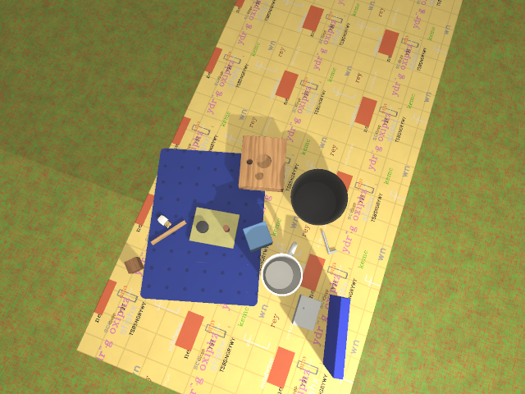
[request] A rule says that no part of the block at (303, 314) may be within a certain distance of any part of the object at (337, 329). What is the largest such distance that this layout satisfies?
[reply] 20 millimeters.
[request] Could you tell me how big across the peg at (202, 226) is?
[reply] 27 millimeters.
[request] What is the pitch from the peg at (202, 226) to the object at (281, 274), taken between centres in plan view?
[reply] 197 millimeters.
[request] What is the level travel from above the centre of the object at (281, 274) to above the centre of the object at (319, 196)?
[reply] 183 millimeters.
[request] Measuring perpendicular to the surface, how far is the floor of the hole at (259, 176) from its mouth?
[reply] 9 millimeters.
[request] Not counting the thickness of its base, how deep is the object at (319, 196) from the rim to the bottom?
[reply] 55 millimeters.
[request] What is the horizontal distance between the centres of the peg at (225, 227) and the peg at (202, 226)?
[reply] 54 millimeters.
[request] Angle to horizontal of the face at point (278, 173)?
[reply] 0 deg.
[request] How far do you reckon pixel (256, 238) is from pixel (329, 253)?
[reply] 171 millimeters.
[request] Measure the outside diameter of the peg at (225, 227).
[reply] 13 millimeters.
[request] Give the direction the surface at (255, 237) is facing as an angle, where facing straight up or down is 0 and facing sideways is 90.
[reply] 0 deg.
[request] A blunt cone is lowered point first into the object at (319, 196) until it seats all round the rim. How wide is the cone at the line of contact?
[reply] 119 millimeters.
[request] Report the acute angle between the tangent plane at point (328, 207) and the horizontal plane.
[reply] 0 deg.
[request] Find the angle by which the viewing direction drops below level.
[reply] 77 deg.
